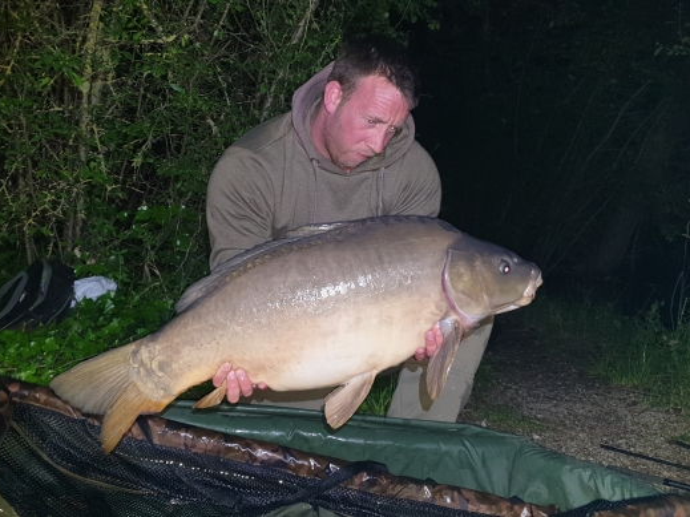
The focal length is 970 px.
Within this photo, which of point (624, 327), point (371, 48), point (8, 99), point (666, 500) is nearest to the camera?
point (666, 500)

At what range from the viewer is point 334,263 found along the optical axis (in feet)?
6.59

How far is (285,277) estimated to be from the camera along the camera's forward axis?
1.99 m

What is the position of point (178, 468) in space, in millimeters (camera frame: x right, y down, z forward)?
(-352, 444, 2040)

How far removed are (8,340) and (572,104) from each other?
617 centimetres

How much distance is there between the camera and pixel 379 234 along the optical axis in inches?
81.0

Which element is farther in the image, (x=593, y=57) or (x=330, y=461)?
(x=593, y=57)

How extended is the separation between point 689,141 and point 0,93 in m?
6.19

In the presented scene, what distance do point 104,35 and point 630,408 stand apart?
280 centimetres

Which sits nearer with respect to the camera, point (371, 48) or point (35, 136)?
point (371, 48)

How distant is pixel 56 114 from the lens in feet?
13.2

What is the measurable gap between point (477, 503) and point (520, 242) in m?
6.97

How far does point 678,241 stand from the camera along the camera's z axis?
8.99 m

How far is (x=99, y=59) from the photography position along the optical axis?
13.2 ft

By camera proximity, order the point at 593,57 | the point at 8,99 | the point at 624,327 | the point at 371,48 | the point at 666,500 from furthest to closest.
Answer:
1. the point at 593,57
2. the point at 624,327
3. the point at 8,99
4. the point at 371,48
5. the point at 666,500

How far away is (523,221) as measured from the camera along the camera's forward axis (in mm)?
8602

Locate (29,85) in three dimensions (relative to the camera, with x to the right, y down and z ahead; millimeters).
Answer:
(-1309, -718, 3997)

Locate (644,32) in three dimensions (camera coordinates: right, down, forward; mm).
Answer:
(2456, -1856, 7974)

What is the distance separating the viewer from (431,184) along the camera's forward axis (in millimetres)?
2734

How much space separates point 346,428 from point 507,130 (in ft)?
22.1

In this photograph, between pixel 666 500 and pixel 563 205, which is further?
pixel 563 205

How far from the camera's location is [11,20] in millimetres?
3959

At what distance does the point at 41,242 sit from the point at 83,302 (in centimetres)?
84
